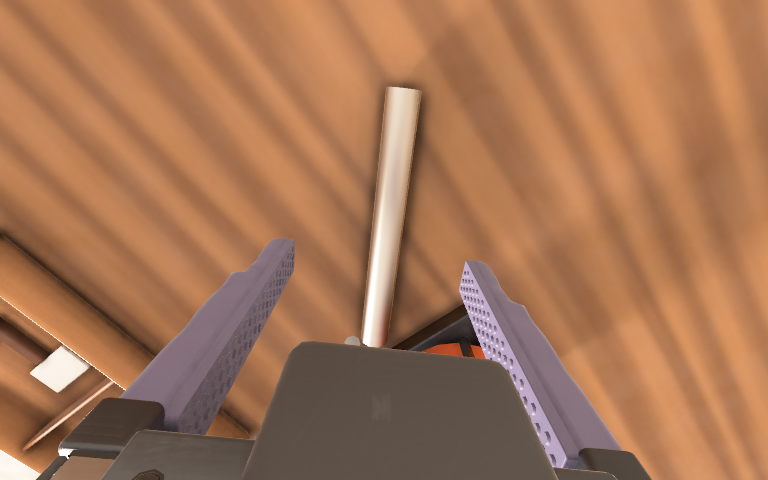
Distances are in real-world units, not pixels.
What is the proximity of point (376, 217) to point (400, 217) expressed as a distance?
1.5cm

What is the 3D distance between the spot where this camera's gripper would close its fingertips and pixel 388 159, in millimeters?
67

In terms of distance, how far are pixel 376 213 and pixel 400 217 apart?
15 mm

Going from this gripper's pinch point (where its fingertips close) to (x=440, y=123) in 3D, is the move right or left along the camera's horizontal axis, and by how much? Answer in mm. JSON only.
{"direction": "right", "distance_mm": 36}

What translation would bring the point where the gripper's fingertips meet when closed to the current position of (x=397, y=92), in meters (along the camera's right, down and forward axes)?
(0.009, -0.091, 0.018)

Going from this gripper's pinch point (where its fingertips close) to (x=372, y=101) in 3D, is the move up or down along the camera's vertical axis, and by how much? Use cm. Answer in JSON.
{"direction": "up", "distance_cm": 9.4}

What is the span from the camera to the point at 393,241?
21.9 cm

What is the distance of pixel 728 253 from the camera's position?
9.45 inches

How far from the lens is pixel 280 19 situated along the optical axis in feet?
0.626

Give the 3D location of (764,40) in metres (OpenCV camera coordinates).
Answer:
(0.211, -0.111, 0.193)

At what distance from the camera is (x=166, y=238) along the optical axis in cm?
23.9

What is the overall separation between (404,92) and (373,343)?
16.5cm

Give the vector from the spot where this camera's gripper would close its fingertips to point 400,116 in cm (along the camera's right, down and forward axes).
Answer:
(1.1, -8.0, 2.2)

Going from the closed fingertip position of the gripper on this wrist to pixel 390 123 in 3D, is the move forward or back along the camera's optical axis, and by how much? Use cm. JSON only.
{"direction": "forward", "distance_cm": 2.5}

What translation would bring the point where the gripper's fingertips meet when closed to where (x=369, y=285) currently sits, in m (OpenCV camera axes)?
(-0.007, 0.018, 0.065)

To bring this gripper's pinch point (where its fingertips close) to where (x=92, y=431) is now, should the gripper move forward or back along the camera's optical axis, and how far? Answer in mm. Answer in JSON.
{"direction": "back", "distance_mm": 106}

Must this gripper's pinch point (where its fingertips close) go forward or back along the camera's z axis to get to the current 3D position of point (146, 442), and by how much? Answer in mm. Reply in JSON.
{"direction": "back", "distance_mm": 114}

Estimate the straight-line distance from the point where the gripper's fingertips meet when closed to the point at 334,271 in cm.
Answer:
8.6

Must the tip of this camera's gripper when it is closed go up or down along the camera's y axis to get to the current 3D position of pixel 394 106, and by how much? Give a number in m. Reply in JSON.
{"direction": "up", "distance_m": 0.085}

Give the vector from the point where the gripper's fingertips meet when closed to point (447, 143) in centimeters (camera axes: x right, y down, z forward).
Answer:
(4.1, -7.2, 4.6)
